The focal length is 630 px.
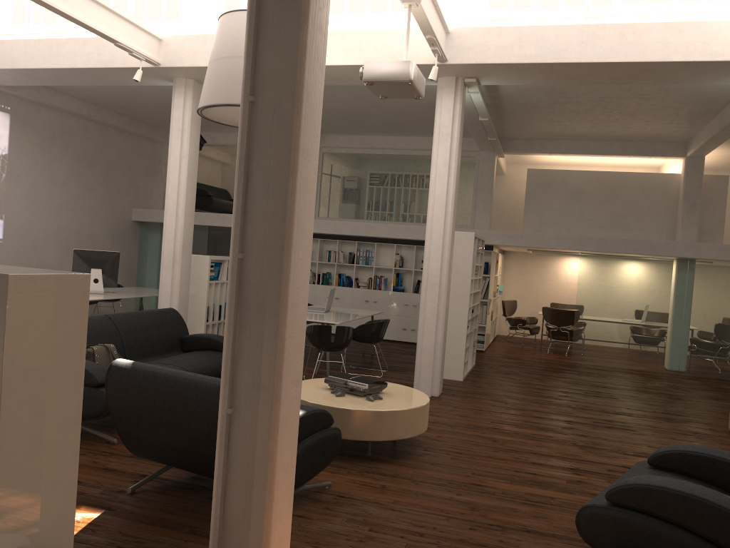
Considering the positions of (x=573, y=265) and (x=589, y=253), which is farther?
(x=573, y=265)

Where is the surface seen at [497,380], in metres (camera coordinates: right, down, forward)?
(2.47, 1.99, 11.79)

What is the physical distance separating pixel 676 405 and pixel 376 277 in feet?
25.5

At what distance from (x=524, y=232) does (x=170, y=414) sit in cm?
1153

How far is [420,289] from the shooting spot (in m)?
16.0

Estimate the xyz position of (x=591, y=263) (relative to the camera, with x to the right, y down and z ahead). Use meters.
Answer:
(5.31, -0.24, 14.83)

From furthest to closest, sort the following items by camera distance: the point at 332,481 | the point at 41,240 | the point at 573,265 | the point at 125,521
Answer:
the point at 573,265 → the point at 41,240 → the point at 332,481 → the point at 125,521

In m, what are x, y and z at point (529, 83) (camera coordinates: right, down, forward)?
(2.56, -2.97, 9.87)

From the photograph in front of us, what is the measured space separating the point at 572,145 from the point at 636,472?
11801mm

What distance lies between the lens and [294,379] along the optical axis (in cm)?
401

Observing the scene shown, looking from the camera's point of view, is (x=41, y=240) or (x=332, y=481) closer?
(x=332, y=481)

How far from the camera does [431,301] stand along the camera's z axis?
9897mm

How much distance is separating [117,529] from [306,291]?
231 cm

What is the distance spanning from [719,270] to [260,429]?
13.4 meters

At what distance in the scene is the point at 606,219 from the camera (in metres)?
15.7

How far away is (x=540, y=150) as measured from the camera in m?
15.6

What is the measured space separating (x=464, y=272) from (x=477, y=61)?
153 inches

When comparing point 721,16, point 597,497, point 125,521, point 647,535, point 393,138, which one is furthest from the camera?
point 393,138

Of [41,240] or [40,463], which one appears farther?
[41,240]

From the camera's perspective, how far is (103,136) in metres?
16.5

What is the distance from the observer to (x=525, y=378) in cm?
1226

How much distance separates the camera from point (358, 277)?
16.8m

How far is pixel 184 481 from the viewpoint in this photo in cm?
563
